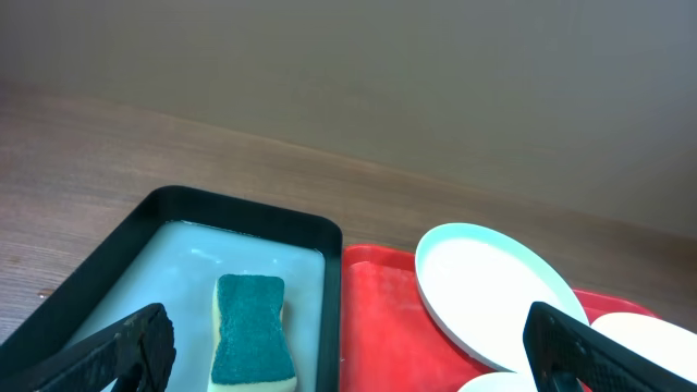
1. What side-to-side motion aligns the claw with the back aqua plate at pixel (496,289) (centimetres)?
Right by 16.7 centimetres.
2. please estimate depth for the back aqua plate at pixel (496,289)
(Unit: centimetres)
Around 40.0 centimetres.
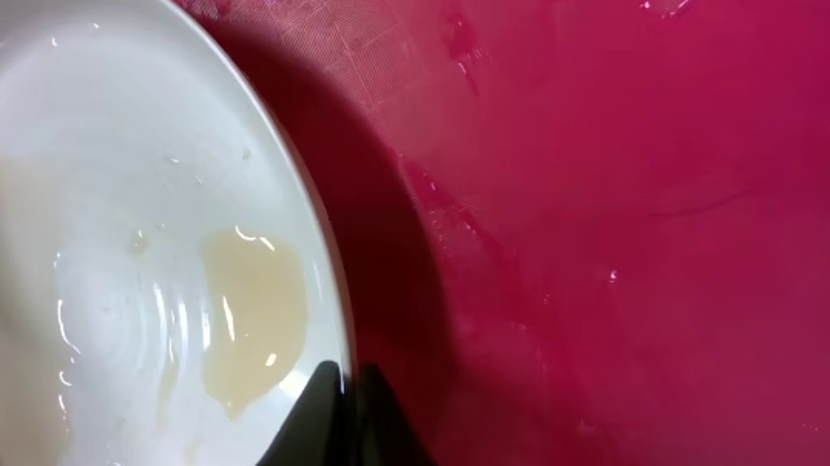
3. What side-to-side motion aligns the claw with the red tray at pixel (602,156) (centimetres)?
Right by 4.5 centimetres.
4. please estimate depth for the red tray at pixel (602,156)
(Unit: centimetres)
Around 8.9 centimetres.
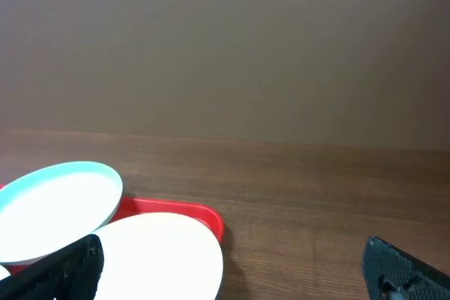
5. What side-to-side motion aligns the claw with the white plate at pixel (160,255) (centimetres)?
Left by 8.5 centimetres.
6. please estimate depth for the white plate at pixel (160,255)
(Unit: centimetres)
Around 31.2 centimetres.
